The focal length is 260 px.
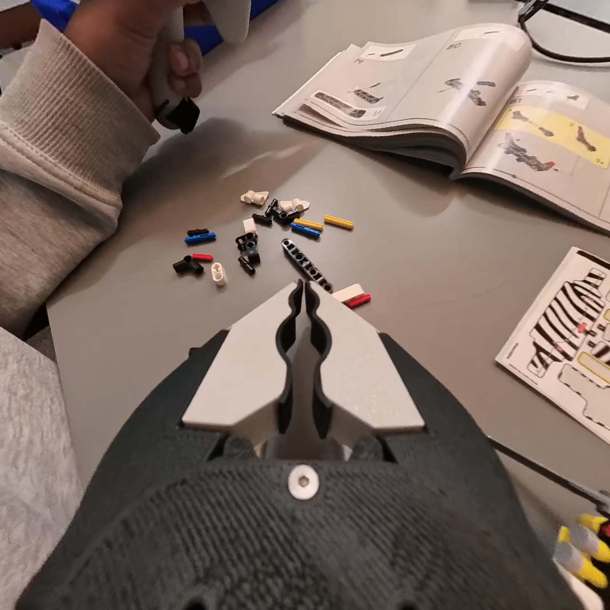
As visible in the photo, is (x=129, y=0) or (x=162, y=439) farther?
(x=129, y=0)

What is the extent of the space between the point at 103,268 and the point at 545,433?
0.308m

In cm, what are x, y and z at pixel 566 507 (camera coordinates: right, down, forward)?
(12.3, 9.5, 12.0)

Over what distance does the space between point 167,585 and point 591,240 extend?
26.8 cm

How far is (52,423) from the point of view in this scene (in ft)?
0.537

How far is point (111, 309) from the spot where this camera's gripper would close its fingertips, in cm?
14.7

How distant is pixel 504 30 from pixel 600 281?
0.214m

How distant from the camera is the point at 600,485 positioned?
122mm

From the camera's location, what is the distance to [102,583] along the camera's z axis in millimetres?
38

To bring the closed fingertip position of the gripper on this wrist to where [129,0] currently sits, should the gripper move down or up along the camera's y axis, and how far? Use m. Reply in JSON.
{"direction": "up", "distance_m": 0.180}

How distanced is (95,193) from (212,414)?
210 mm

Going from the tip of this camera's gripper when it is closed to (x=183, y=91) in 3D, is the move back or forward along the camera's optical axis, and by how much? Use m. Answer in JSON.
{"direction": "forward", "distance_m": 0.062}

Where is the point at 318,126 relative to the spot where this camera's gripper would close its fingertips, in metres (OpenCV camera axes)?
(0.013, -0.152, 0.086)

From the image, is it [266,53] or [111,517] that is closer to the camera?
[111,517]

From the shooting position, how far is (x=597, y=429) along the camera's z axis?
0.131 metres

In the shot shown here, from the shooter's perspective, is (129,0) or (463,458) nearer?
(463,458)

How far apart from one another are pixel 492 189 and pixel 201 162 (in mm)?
252

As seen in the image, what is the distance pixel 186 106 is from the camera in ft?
0.740

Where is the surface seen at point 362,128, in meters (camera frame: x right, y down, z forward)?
(0.051, -0.156, 0.226)

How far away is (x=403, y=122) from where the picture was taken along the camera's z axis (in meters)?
0.199

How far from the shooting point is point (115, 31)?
0.170 m

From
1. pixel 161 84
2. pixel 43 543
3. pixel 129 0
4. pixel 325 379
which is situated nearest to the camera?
pixel 325 379

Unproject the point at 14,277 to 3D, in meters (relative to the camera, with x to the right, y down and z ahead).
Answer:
(-0.200, -0.019, 0.177)

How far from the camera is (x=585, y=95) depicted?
0.211 meters

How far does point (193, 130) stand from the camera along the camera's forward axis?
0.264 m

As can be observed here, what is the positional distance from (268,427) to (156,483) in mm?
27

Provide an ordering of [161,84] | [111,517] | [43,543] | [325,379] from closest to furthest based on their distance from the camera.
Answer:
1. [111,517]
2. [325,379]
3. [43,543]
4. [161,84]
